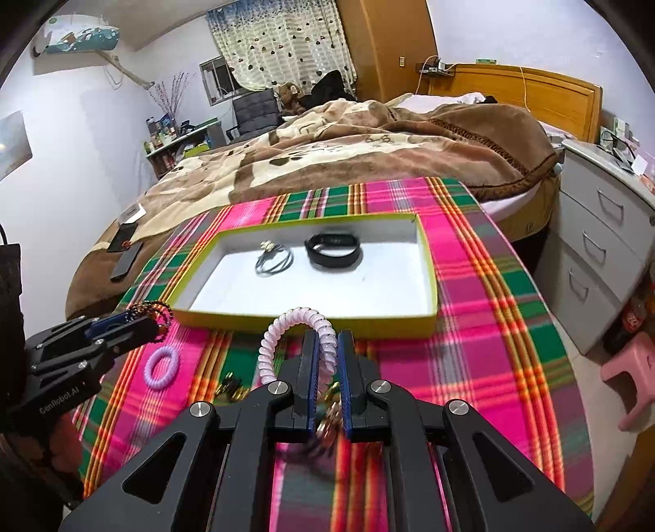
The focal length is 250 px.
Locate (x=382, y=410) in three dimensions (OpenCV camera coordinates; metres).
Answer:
(0.019, 0.045, 0.073)

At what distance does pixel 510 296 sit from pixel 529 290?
2.9 cm

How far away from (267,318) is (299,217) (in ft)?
0.748

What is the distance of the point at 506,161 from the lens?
531 millimetres

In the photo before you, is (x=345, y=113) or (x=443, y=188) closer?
(x=443, y=188)

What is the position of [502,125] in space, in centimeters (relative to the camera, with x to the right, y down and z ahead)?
(57.2, -48.2, 55.9)

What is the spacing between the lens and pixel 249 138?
1901 mm

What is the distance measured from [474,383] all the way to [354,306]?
13.1cm

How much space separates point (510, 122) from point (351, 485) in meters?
0.938

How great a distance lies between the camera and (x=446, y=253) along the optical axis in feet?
0.879

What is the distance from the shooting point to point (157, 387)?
0.198m

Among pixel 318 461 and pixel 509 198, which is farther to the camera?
pixel 509 198

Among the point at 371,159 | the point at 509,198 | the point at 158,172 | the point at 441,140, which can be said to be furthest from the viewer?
the point at 158,172

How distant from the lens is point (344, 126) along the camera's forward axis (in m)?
1.002

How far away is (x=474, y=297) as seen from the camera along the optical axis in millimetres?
215

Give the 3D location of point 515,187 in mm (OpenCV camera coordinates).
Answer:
(513, -236, 508)

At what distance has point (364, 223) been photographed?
30.1 centimetres

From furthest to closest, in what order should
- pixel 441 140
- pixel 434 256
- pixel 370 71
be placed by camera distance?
pixel 370 71 > pixel 441 140 > pixel 434 256

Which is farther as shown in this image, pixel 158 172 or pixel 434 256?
pixel 158 172

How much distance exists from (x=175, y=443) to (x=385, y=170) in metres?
0.693

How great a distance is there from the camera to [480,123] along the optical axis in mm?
635

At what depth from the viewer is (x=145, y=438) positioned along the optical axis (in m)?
0.157

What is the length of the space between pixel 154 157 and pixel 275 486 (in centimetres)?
281.5
